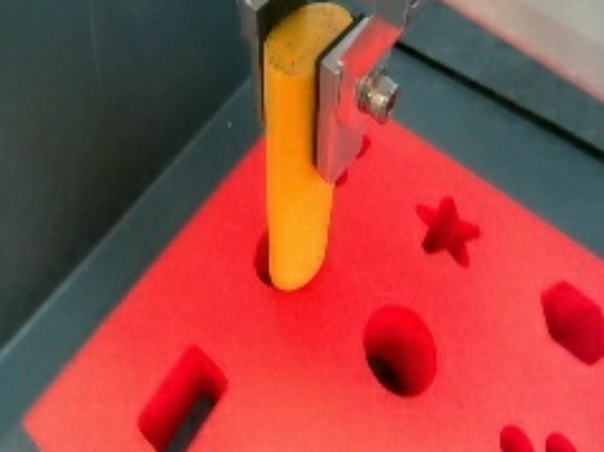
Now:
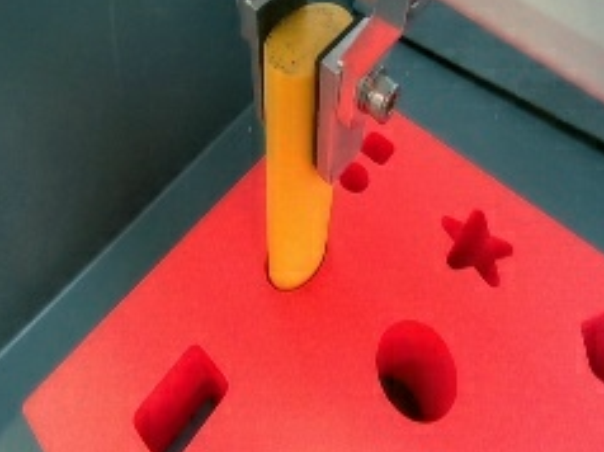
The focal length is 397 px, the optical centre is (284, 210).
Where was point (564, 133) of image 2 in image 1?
[520, 116]
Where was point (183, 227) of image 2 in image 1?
[167, 227]
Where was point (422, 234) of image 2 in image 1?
[399, 223]
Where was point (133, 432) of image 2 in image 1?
[137, 433]
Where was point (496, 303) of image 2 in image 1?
[467, 282]
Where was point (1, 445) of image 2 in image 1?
out of view
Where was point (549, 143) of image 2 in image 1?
[507, 127]
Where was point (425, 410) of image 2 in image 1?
[407, 385]
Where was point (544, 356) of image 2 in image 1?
[510, 327]
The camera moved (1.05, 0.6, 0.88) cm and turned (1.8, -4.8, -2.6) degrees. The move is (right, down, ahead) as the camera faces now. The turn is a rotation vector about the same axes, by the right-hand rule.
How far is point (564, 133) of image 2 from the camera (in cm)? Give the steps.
Same point in image 1: (520, 116)
Lens distortion: small, but non-square pixels can throw off triangulation
Estimated depth: about 32.6 cm
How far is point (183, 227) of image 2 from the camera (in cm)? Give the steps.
Same point in image 1: (167, 227)
Lens distortion: small
With the camera's turn undone = (167, 227) rotated by (-1.8, 4.8, 2.6) degrees = (201, 235)
Disparity in x = 201 - 183 = 18 px
Pixels from centre = 201 - 284 = -83 px
Depth = (focal length * move right - pixels from centre * move ahead) / disparity = (397 * 1.05 - (-83) * 0.88) / 18 = (416.85 - (-73.04)) / 18 = 489.89 / 18 = 27.2 cm
